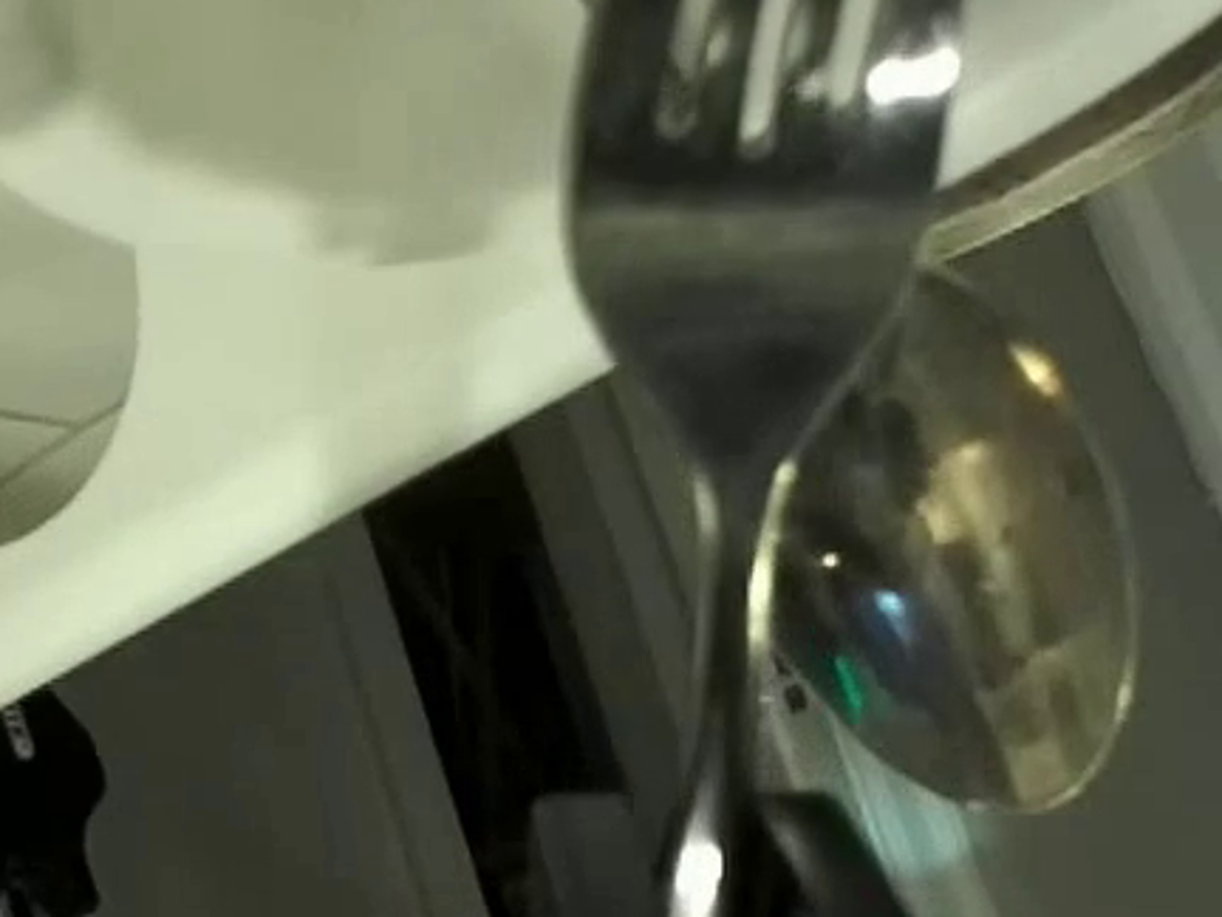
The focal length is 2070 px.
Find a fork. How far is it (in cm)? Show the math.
Location: (751, 227)
Opposite edges: (574, 271), (884, 335)
Size in pixels = √((884 − 574)² + (335 − 271)²) = 317 px
Real size ≈ 2.3 cm
Distance = focal length × real size / size in pixels = 2070 × 2.3 / 317 = 15.0 cm
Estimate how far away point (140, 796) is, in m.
2.374
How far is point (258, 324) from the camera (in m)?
0.238
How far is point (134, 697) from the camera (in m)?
2.434
